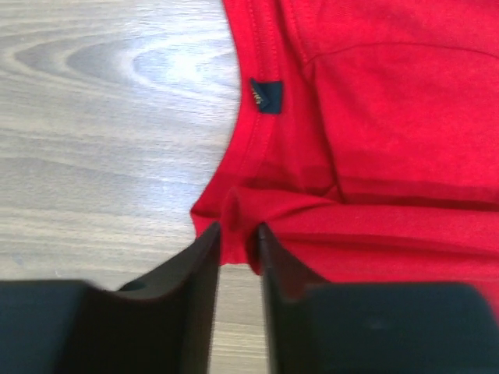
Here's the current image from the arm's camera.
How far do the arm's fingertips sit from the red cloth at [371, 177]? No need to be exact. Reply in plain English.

Distance from the fingertips to the red cloth at [371, 177]: 8 centimetres.

